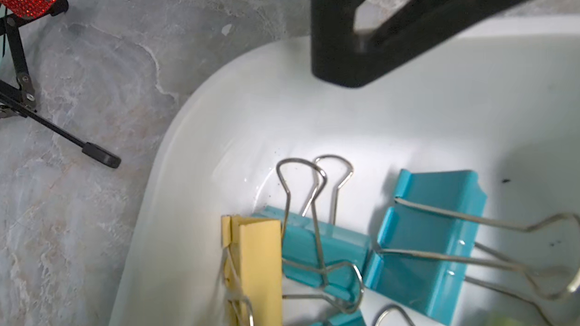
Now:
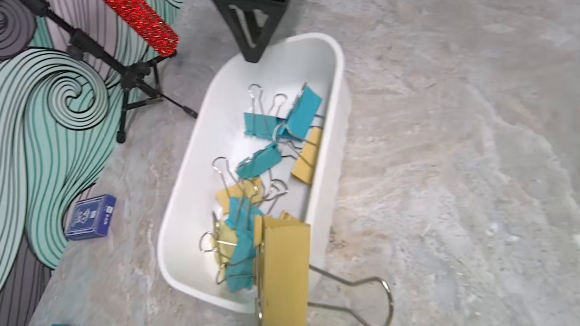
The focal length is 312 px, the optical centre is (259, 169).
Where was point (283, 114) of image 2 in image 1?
[361, 215]
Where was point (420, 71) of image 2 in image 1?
out of view
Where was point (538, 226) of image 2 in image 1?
out of view
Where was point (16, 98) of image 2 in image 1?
out of view
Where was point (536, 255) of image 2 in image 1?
out of view
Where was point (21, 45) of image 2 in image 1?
out of view
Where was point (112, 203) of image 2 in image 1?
out of view
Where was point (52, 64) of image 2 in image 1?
out of view
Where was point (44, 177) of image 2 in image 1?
out of view
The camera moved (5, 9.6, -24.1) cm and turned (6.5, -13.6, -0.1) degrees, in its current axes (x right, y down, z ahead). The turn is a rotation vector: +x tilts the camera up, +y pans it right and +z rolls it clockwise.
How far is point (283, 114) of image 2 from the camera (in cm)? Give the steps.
Same point in image 1: (361, 215)
Lens distortion: small
Without the rotation = (361, 215) rotated by (-6.5, 13.6, 0.1) degrees = (456, 260)
Parallax in x = 456 − 283 = 173 px
Pixels from centre = 456 − 259 = 197 px
Depth = (focal length × move right − pixels from centre × move ahead) ÷ parallax = (312 × 5 − 197 × (-24.1)) ÷ 173 = (1560 − (-4747.7)) ÷ 173 = 6307.7 ÷ 173 = 36.5 cm
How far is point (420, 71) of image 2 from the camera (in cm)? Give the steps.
Same point in image 1: out of view, so can't triangulate
Depth ≈ 29.6 cm
